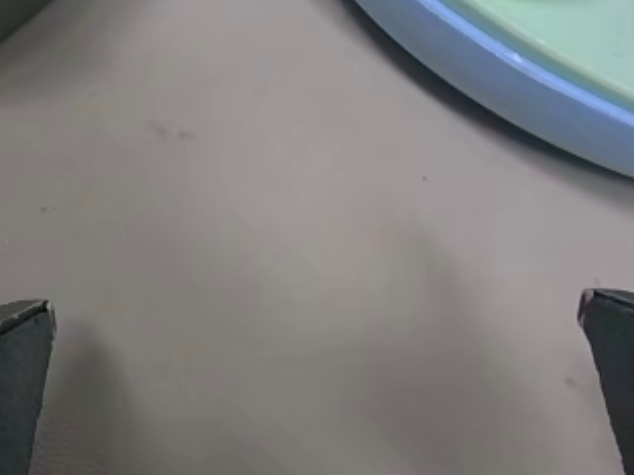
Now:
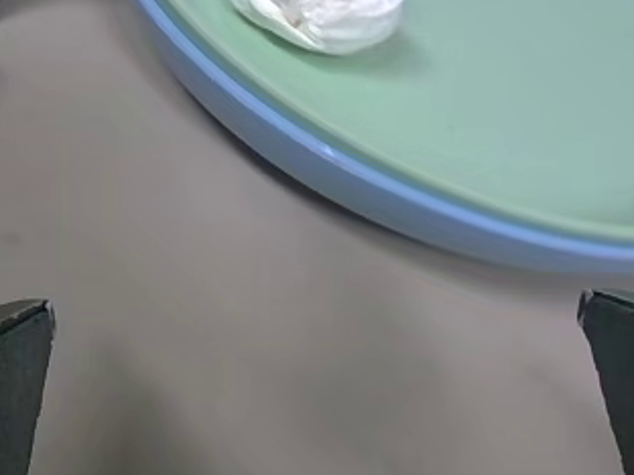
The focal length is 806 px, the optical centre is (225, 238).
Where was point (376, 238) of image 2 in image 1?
[537, 155]
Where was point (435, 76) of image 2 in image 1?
[595, 4]
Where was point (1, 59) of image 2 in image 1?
out of view
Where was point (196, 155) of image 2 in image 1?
[362, 63]
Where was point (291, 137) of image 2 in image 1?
[477, 39]
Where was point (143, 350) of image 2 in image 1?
[319, 237]
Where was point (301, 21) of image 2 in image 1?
out of view
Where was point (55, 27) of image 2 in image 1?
out of view
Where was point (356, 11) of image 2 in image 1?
out of view
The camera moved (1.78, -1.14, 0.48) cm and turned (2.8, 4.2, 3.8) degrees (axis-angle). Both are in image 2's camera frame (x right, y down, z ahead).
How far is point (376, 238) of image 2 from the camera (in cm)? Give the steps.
Match in image 1: (537, 155)
Lens distortion: small
Without the rotation = (537, 155) rotated by (-2.8, -4.2, -3.8) degrees = (465, 178)
Shift in x = 465 - 376 = 89 px
Pixels from centre = 465 - 225 = 240 px
Depth = (focal length · move right - pixels from centre · move ahead) / shift = (806 · 1.78 - 240 · 0.48) / 89 = (1434.68 - 115.2) / 89 = 1319.48 / 89 = 14.8 cm
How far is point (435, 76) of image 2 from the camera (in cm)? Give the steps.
Match in image 1: (595, 4)
Lens distortion: small
Without the rotation = (595, 4) rotated by (-2.8, -4.2, -3.8) degrees = (507, 31)
Shift in x = 507 - 435 = 72 px
Pixels from centre = 507 - 225 = 282 px
Depth = (focal length · move right - pixels from centre · move ahead) / shift = (806 · 1.78 - 282 · 0.48) / 72 = (1434.68 - 135.36) / 72 = 1299.32 / 72 = 18.0 cm
